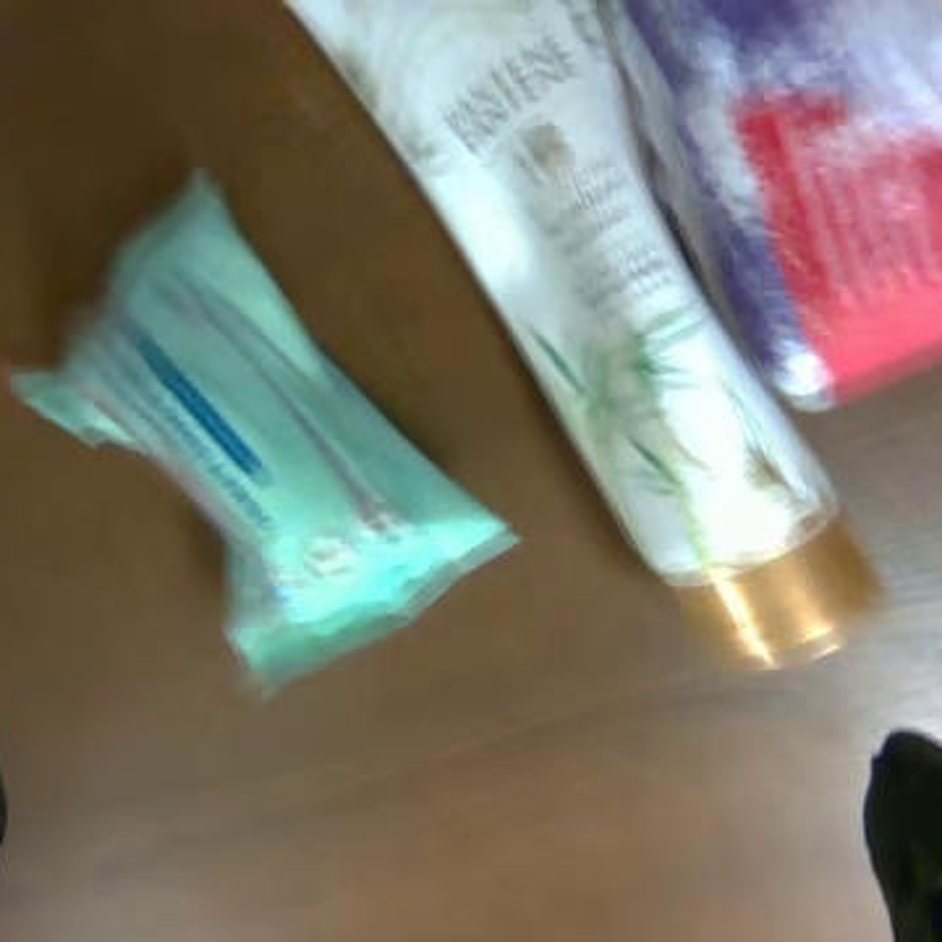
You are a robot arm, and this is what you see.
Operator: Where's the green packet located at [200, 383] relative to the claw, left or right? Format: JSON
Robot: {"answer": "left"}
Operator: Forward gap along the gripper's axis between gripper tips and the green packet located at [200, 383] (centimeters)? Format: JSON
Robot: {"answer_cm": 12.3}
